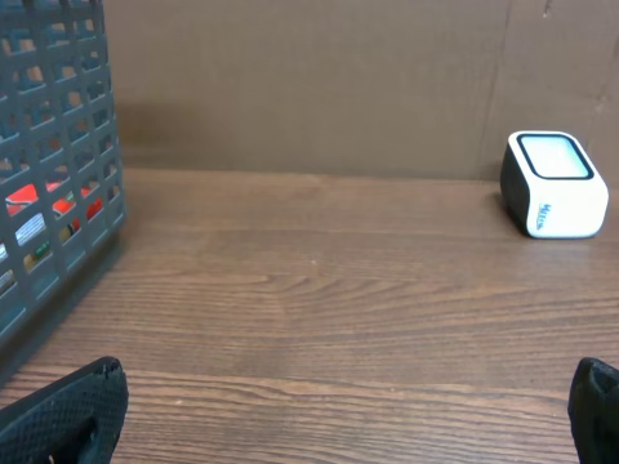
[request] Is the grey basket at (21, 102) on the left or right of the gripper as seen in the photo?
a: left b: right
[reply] a
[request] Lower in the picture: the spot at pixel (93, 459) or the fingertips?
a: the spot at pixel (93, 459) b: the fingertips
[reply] a
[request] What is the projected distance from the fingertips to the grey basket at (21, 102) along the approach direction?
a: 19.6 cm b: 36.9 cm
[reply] a
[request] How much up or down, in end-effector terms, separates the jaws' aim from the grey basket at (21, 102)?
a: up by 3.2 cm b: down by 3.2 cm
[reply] a
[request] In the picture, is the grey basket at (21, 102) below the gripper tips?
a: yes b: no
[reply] b
